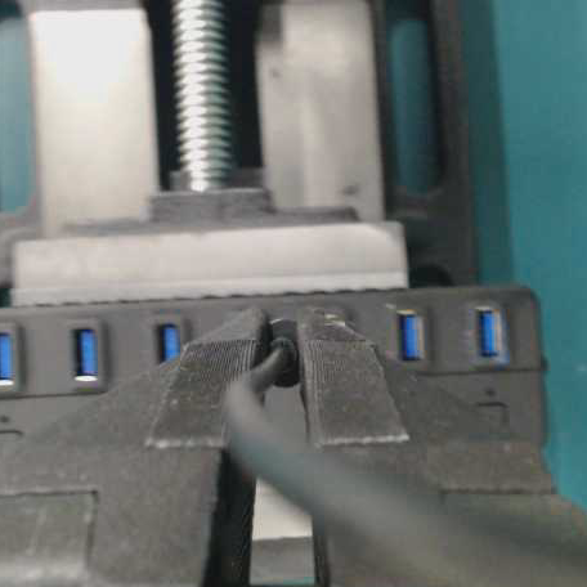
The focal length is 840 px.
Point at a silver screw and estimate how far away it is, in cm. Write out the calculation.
Pixel: (205, 138)
Edge pixels: (176, 96), (227, 93)
Span in the image = √((227 − 176)² + (96 − 93)²) = 51 px
Actual span ≈ 1.4 cm
Distance from the camera = focal length × actual span ÷ span in the image = 840 × 1.4 ÷ 51 = 23.1 cm
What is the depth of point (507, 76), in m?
0.279
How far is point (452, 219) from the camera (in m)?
0.264
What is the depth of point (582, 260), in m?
0.278
